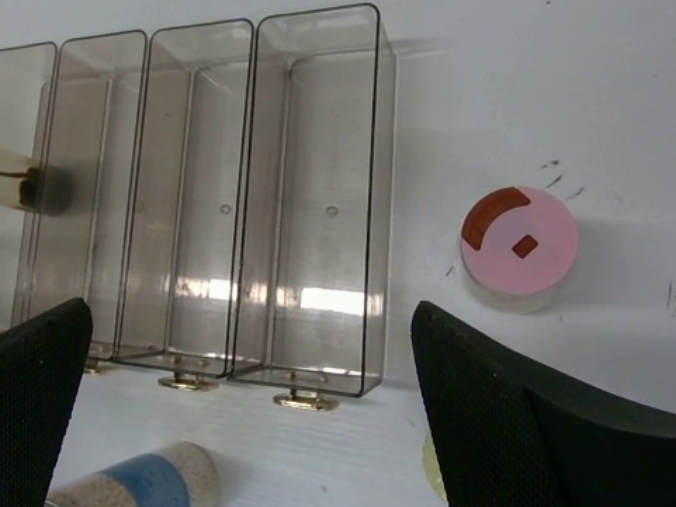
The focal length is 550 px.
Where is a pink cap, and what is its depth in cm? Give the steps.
Pixel: (519, 233)
Edges: (520, 187), (520, 295)
Apparent size = 295 − 187 = 108 px
Physical size ≈ 4.6 cm
Depth = focal length × physical size ÷ apparent size = 550 × 4.6 ÷ 108 = 23.4 cm
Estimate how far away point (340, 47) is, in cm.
38.3
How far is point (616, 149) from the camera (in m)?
0.319
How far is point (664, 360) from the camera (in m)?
0.297
